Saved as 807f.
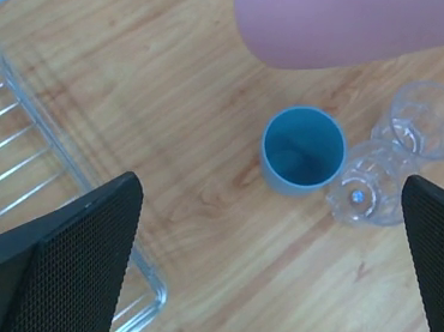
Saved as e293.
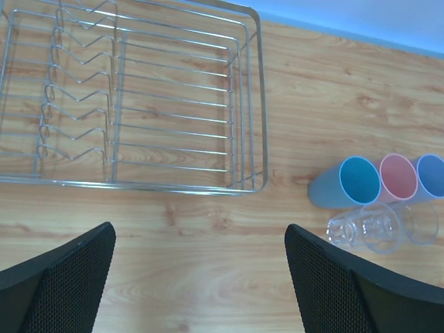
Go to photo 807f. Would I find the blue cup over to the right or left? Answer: Right.
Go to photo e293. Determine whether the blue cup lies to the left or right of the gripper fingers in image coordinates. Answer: Right.
